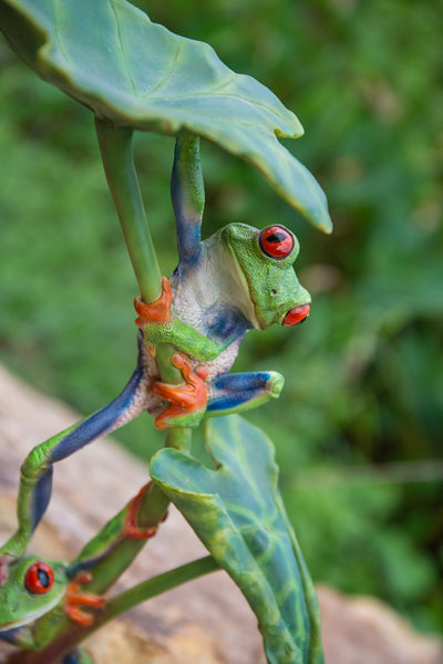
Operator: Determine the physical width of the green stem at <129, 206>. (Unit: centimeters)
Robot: 1.0cm
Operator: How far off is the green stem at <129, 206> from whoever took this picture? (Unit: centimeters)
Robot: 46.5cm
